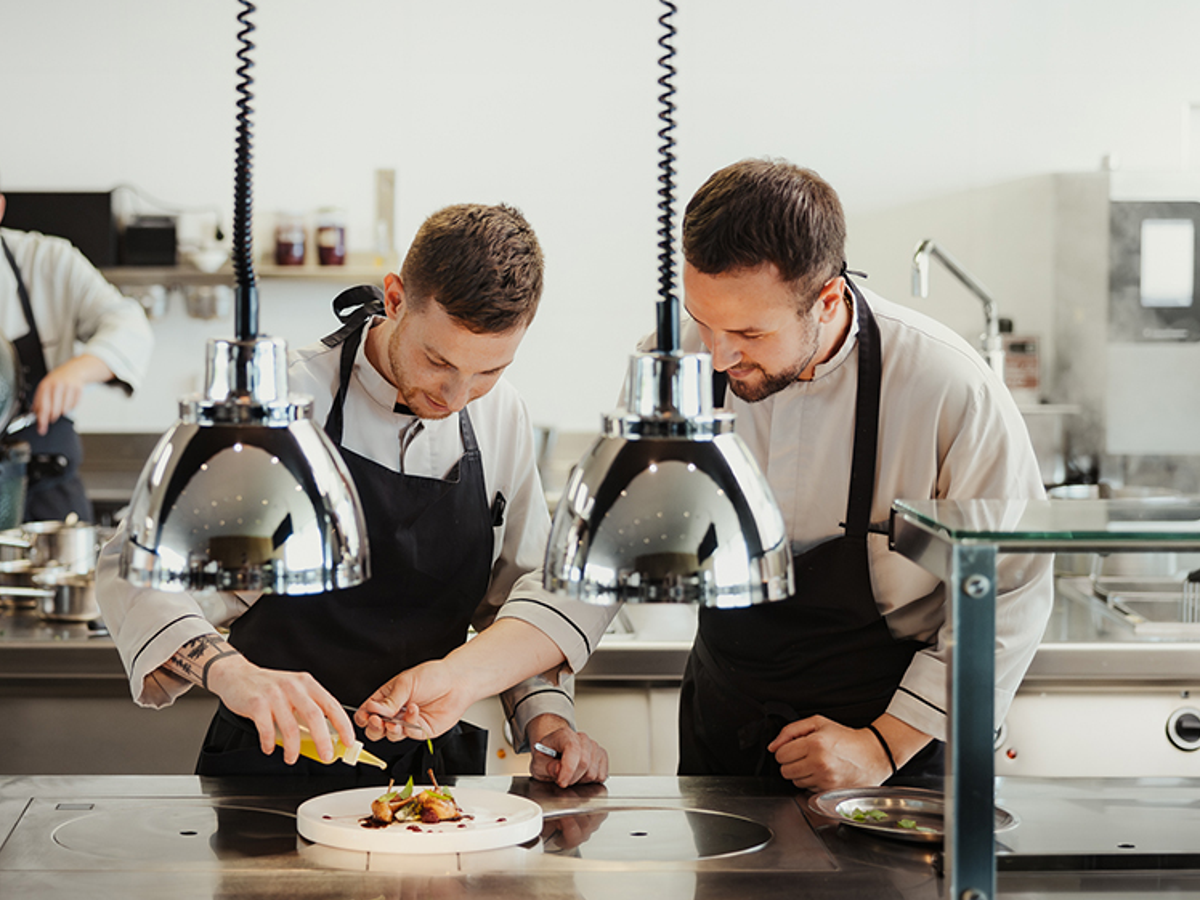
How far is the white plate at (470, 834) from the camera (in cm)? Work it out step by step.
Opposite edges: (296, 823), (543, 820)
Physical span ≈ 25.3 cm
Span in pixels = √((543 - 296)² + (823 - 820)²) = 247 px
Focal length ≈ 1790 px
Distance = focal length · physical span / span in pixels = 1790 · 25.3 / 247 = 183.3 cm
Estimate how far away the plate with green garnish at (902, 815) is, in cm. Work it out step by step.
Opposite edges: (813, 802), (1017, 825)
Physical span ≈ 21.8 cm
Span in pixels = √((1017 - 813)² + (825 - 802)²) = 205 px
Distance = focal length · physical span / span in pixels = 1790 · 21.8 / 205 = 190.4 cm
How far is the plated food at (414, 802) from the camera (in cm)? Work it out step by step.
Opposite edges: (360, 820), (468, 813)
Physical span ≈ 11.1 cm
Span in pixels = √((468 - 360)² + (820 - 813)²) = 108 px
Distance = focal length · physical span / span in pixels = 1790 · 11.1 / 108 = 184.0 cm
